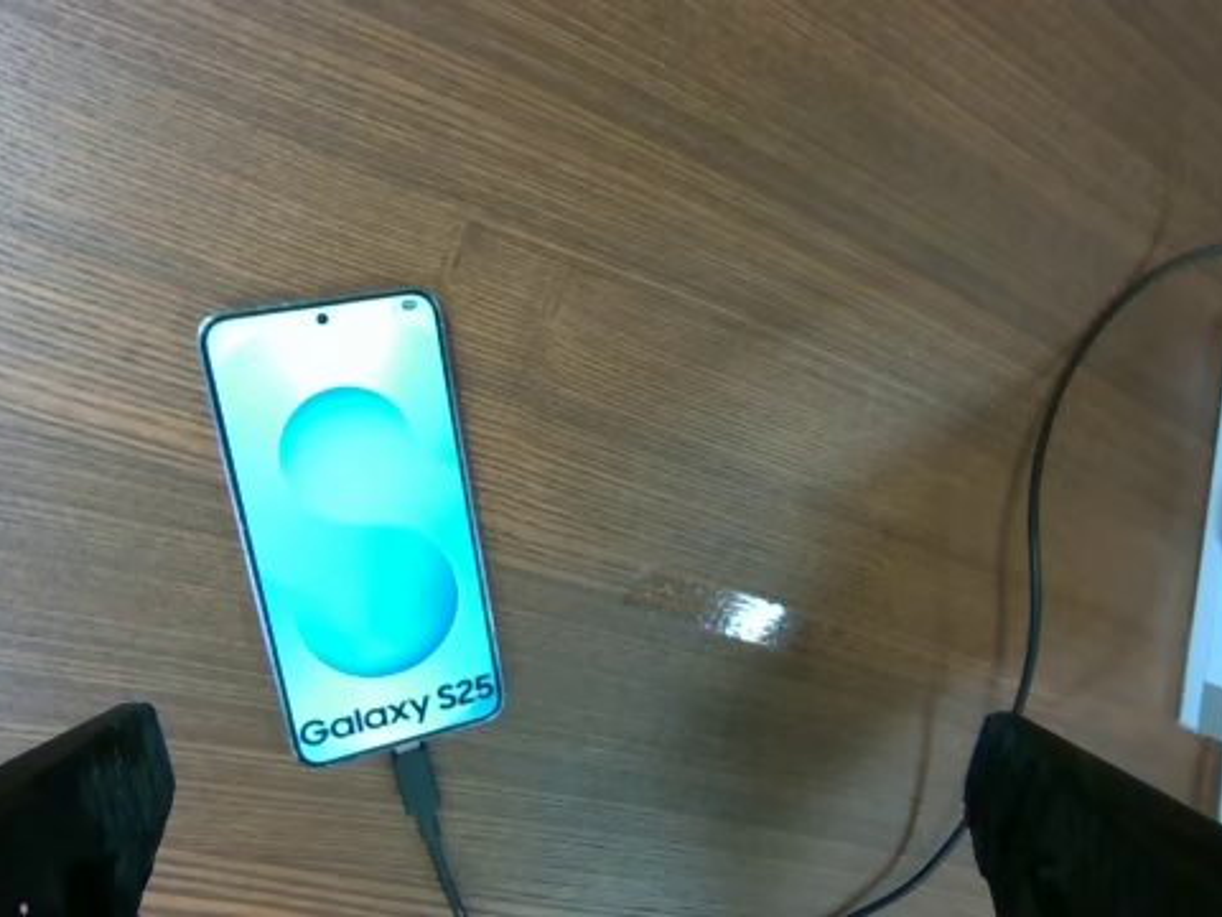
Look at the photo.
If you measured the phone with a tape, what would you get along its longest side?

143 millimeters.

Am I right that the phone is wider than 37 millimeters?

Yes.

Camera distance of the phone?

247 millimeters.

